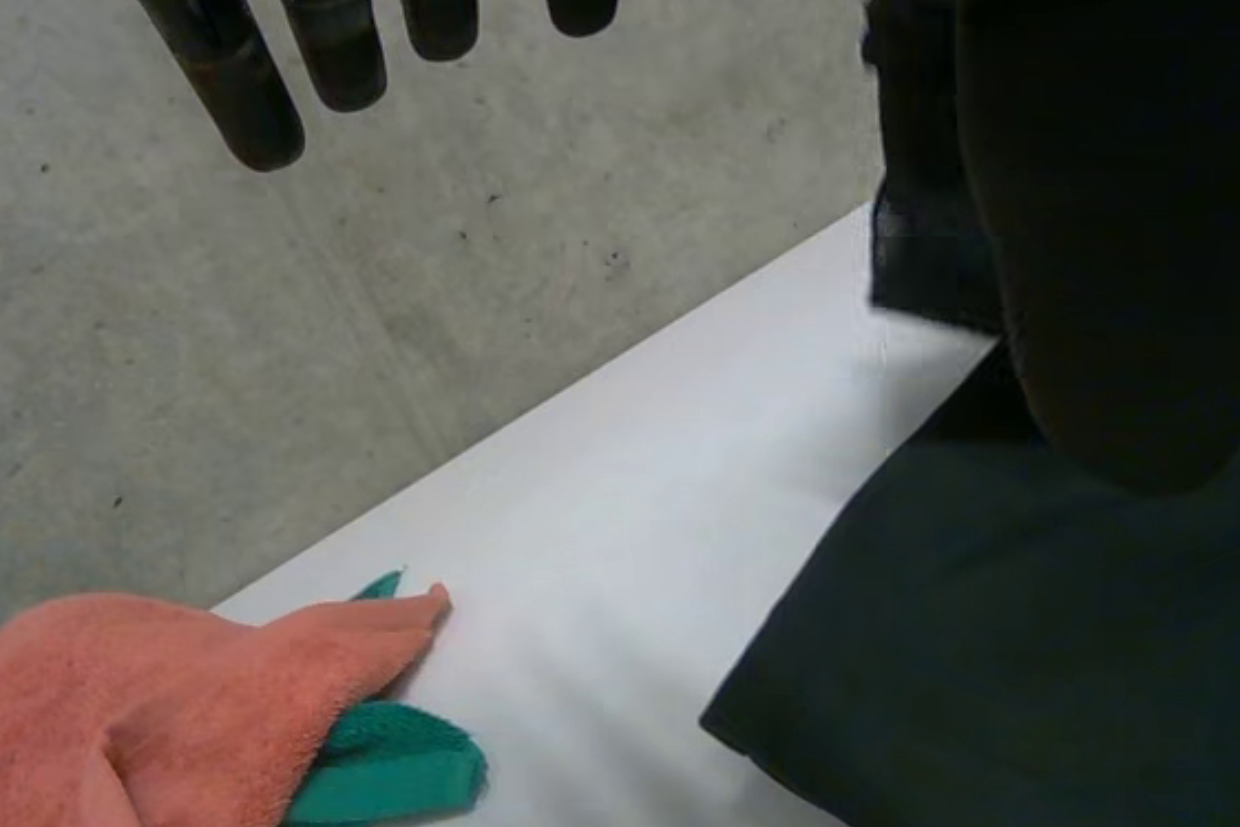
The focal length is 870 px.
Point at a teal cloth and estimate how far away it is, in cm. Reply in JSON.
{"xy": [390, 763], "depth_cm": 30.5}
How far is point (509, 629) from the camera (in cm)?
39.0
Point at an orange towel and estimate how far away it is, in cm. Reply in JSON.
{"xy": [120, 735], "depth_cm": 31.0}
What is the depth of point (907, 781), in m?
0.206
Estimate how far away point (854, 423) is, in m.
0.425
